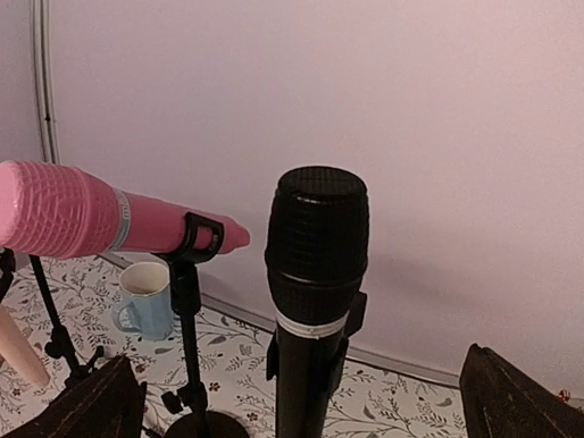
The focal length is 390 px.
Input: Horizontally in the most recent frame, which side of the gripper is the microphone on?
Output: left
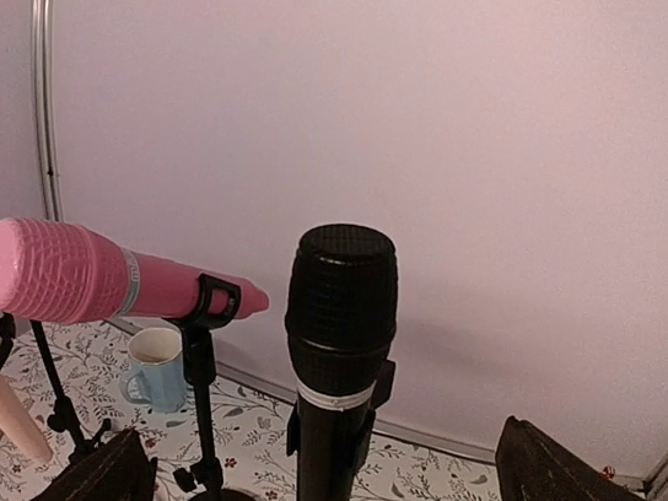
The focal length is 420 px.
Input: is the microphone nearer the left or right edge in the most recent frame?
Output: left
